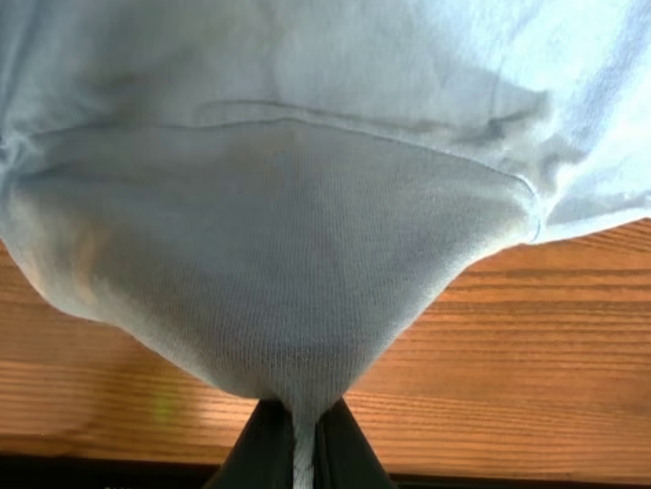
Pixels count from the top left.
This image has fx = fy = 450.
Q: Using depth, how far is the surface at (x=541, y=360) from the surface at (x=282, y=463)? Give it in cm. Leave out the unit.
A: 24.7
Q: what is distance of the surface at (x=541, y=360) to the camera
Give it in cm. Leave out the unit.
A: 26.7
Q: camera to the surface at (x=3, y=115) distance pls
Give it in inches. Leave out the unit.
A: 5.9
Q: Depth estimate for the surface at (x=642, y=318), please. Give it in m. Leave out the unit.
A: 0.257
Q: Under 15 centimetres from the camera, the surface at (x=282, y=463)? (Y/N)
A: Y
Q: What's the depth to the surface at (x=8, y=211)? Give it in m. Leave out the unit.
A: 0.158
